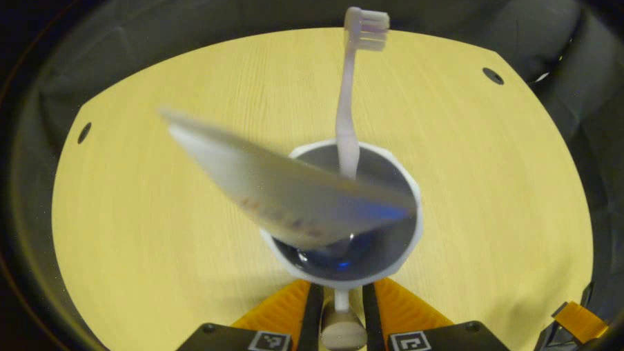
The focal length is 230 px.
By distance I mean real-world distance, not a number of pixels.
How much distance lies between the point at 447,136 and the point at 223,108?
0.312 m

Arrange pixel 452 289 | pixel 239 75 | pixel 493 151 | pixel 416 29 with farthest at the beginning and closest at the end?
pixel 416 29
pixel 239 75
pixel 493 151
pixel 452 289

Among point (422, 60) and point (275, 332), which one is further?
point (422, 60)

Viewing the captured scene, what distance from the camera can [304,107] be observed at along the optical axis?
272 millimetres

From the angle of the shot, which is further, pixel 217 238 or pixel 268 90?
pixel 268 90

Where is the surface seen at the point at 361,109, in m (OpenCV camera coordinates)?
(0.062, -0.098, 0.265)

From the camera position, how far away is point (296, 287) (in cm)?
11.9

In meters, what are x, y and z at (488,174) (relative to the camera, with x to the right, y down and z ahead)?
(0.235, -0.004, 0.224)

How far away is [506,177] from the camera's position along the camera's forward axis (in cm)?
22.0

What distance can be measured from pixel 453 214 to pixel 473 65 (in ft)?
1.267

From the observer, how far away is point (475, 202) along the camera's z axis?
0.695ft

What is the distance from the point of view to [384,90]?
0.915 feet

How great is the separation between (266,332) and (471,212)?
0.256 m

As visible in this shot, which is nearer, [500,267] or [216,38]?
[500,267]

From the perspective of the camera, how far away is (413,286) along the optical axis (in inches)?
7.19

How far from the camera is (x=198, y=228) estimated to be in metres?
0.218

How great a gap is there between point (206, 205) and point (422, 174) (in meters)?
0.253

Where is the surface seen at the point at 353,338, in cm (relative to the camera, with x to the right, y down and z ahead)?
(1.7, 9.1, 7.7)

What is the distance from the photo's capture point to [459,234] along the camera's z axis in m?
0.200

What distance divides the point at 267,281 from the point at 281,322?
12.5 cm

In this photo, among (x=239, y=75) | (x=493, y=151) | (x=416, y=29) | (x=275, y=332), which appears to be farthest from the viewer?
(x=416, y=29)

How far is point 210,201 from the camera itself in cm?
22.9

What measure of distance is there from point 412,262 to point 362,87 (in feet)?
0.868
